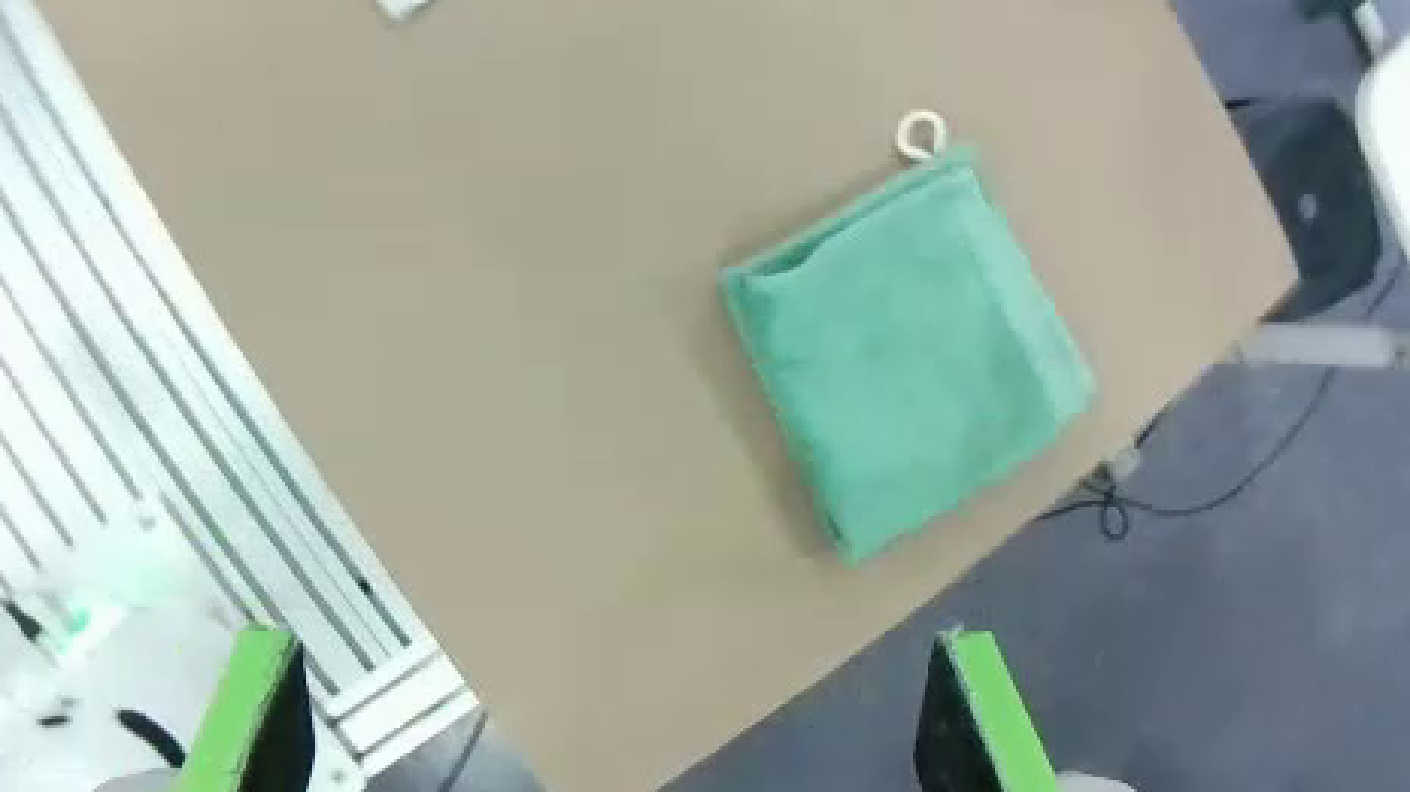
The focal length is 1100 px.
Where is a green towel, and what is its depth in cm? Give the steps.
Location: (917, 362)
Edge pixels: (832, 219), (980, 488)
Size in pixels = sqrt((980 - 832)^2 + (488 - 219)^2) = 307 px
Actual size ≈ 17.2 cm
Depth = focal length * actual size / size in pixels = 1100 * 17.2 / 307 = 61.6 cm
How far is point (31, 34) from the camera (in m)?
0.648
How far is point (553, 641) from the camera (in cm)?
57.9
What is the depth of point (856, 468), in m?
0.576
